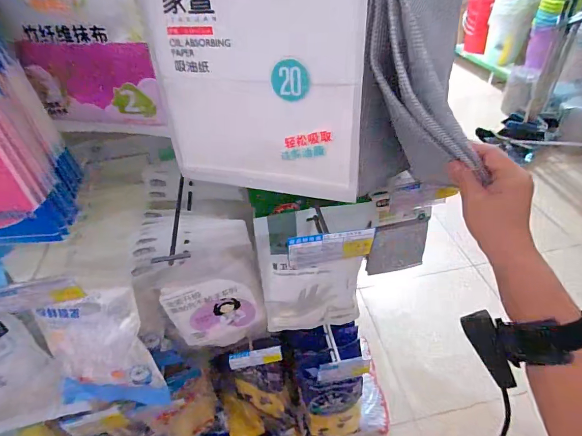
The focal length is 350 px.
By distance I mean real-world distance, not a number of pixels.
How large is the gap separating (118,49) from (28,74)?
0.109 meters

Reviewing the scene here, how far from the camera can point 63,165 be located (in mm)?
418

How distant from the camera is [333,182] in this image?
1.269 ft

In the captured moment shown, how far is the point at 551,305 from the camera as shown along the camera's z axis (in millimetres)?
314

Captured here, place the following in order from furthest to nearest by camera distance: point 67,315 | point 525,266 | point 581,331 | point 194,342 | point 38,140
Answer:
point 194,342 → point 67,315 → point 38,140 → point 525,266 → point 581,331

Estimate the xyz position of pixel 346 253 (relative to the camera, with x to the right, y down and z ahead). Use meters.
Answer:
(0.064, 0.042, 0.410)

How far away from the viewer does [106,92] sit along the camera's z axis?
1.277ft

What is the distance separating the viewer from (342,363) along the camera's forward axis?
0.640 m

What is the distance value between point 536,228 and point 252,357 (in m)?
2.324

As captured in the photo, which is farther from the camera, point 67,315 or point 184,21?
point 67,315

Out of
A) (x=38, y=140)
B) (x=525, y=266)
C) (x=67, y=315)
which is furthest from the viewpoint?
(x=67, y=315)

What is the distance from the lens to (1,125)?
32.3cm

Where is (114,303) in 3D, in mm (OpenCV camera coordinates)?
(-242, 117, 481)

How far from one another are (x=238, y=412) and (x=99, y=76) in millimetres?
927

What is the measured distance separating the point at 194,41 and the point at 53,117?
206 mm

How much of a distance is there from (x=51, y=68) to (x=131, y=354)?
15.30 inches

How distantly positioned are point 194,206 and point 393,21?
0.361 metres

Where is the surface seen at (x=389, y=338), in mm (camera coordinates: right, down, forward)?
(407, 495, 1447)

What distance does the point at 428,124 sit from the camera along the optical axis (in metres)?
0.346

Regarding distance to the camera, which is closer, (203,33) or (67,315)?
(203,33)

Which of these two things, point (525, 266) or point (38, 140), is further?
point (38, 140)

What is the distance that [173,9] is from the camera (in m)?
0.320

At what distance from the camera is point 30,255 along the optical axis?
0.494m
